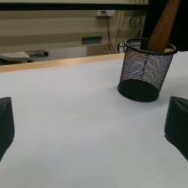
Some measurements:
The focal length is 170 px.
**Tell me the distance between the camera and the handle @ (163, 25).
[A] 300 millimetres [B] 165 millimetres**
A

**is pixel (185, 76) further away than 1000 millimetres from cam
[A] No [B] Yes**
A

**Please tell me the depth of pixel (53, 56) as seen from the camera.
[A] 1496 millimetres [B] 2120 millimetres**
B

